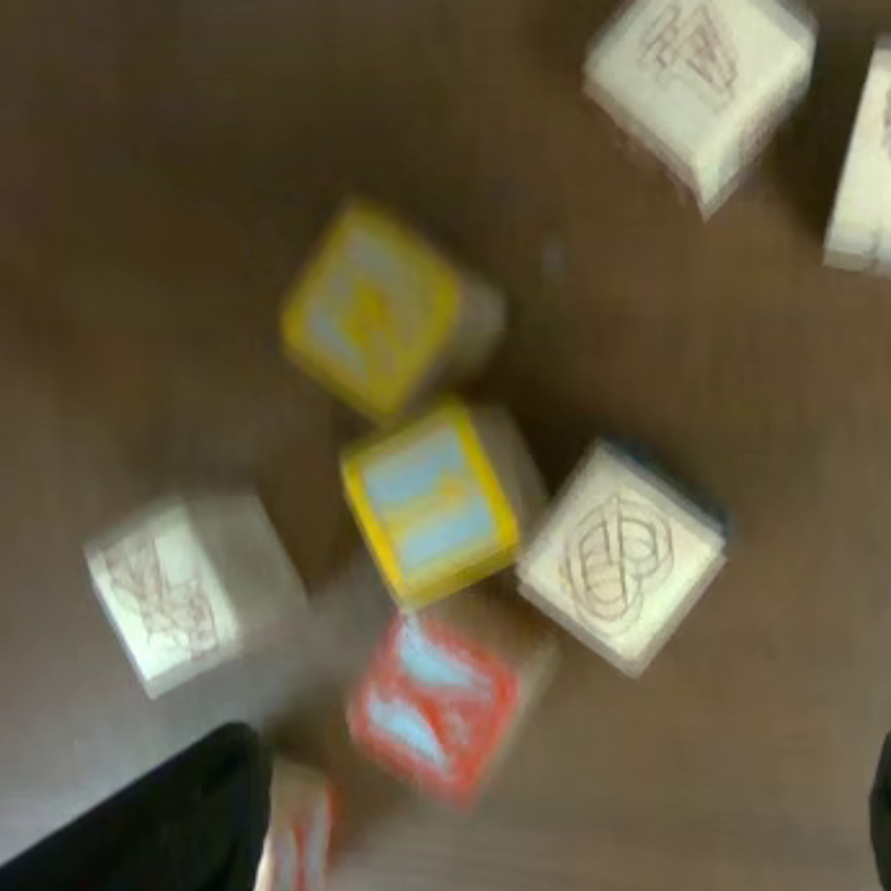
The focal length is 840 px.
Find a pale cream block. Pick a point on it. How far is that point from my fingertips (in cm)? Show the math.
Where the fingertips would meet: at (564, 769), depth ≈ 9.5 cm
Pale cream block: at (621, 556), depth ≈ 16.3 cm
Ahead = object depth − fingertip depth = 16.3 − 9.5 = 6.8 cm
Right of the fingertips ≈ 1.1 cm
Down from the fingertips ≈ -1.6 cm
Distance = √(ahead² + right² + down²) = √(6.8² + 1.1² + (-1.6)²) = 7.1 cm
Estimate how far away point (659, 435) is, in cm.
18.8
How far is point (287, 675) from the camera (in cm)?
21.3
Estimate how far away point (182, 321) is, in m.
0.214
